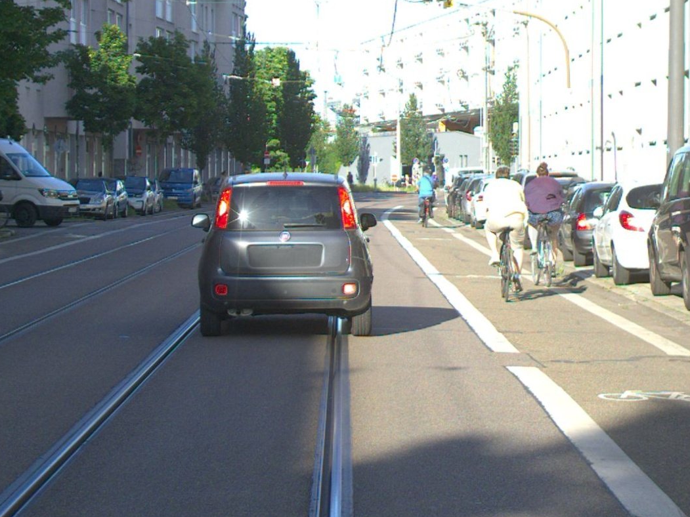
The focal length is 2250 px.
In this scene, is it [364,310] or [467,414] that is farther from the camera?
[364,310]

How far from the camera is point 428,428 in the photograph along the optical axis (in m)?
13.4

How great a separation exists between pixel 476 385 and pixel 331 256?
4.51 meters

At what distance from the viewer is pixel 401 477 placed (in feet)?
36.8

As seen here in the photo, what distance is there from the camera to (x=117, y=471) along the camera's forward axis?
11.3 m

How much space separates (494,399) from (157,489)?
4.53m

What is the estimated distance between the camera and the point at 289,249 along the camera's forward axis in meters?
20.0

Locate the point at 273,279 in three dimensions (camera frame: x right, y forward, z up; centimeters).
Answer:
(-63, 1989, -18)

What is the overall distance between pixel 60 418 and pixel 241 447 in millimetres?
1800

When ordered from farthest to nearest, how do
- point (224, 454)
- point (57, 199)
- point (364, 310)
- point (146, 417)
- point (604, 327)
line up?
point (57, 199) > point (604, 327) > point (364, 310) > point (146, 417) > point (224, 454)

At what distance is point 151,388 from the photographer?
16066 mm

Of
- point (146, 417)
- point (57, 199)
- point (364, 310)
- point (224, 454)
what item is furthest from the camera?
point (57, 199)

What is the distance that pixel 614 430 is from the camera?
43.6 feet

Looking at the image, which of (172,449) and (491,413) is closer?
(172,449)

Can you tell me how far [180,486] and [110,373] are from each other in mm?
5935

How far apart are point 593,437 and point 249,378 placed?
3.98 meters

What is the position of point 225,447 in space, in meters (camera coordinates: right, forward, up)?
(-0.65, 12.33, -1.03)

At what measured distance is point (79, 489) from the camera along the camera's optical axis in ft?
35.3

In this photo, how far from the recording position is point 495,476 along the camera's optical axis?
11.1 m

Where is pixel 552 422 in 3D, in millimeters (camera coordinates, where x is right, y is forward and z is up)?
(1263, 13732, -992)

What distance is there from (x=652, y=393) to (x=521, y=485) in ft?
16.3

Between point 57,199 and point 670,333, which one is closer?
point 670,333

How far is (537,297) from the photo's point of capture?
27605 mm
